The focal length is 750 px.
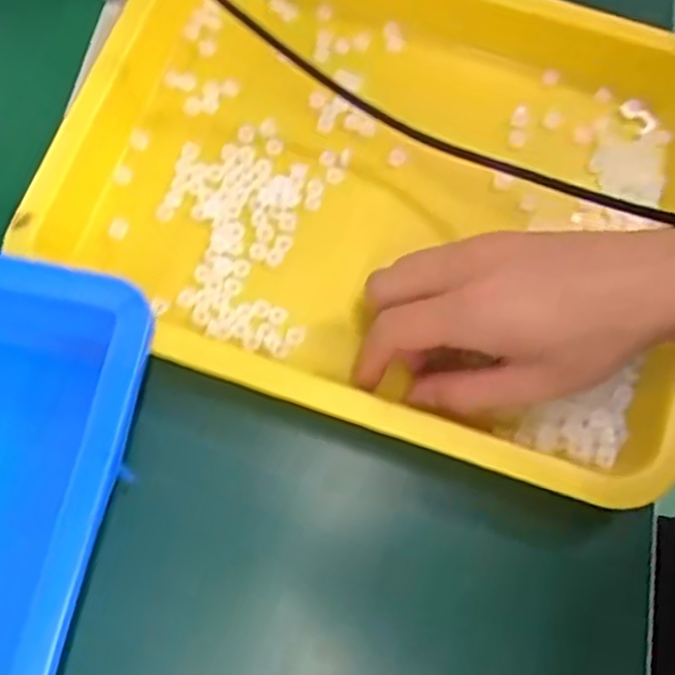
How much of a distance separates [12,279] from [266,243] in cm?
13.4

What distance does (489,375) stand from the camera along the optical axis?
327 mm

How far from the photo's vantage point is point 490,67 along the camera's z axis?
443 millimetres

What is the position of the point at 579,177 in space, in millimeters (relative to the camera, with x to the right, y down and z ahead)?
(134, -89, 424)

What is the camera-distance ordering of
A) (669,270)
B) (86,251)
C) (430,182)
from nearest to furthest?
(669,270), (86,251), (430,182)

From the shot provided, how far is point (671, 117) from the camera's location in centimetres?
43.1

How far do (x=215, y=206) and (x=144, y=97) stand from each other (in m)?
0.075

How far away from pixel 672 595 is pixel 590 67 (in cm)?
34.6

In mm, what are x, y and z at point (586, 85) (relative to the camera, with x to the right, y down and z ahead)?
(142, -144, 436)

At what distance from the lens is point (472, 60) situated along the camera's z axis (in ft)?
1.448

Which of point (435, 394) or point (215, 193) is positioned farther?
point (215, 193)

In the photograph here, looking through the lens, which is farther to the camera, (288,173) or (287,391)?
(288,173)

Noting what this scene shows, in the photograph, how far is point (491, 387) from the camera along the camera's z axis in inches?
12.98

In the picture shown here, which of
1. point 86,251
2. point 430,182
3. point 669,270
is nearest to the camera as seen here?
point 669,270

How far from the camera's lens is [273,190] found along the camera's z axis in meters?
0.393

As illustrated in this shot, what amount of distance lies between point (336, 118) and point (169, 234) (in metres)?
0.114

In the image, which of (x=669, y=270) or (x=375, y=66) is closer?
(x=669, y=270)

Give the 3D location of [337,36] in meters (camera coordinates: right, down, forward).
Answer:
(0.000, -0.171, 0.426)

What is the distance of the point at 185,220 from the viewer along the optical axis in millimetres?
380

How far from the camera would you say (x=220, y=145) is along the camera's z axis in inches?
15.86

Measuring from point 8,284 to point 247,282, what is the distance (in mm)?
119

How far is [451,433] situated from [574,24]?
0.240 meters

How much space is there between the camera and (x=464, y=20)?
425mm
